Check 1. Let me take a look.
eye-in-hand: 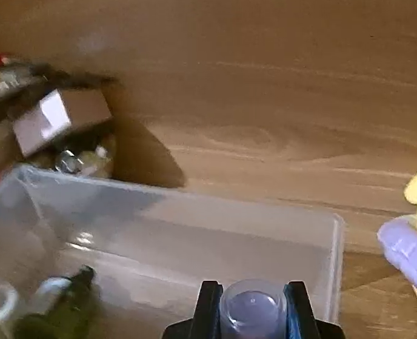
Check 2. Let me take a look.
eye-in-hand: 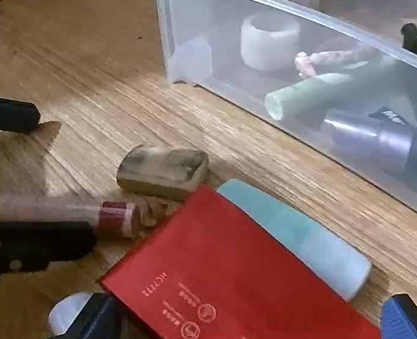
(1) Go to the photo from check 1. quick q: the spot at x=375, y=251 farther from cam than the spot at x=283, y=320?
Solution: yes
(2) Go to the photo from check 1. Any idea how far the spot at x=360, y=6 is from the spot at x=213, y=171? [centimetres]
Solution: That's roughly 21.1 centimeters.
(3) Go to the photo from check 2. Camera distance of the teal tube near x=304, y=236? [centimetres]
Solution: Maybe 14.1 centimeters.
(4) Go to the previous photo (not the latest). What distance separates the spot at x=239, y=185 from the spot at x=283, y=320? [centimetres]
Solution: It's about 27.6 centimeters.
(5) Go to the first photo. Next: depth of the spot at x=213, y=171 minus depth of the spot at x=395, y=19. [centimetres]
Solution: It's 12.6 centimeters deeper.
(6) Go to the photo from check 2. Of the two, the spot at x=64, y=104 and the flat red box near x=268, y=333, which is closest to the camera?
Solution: The flat red box near x=268, y=333 is closer.
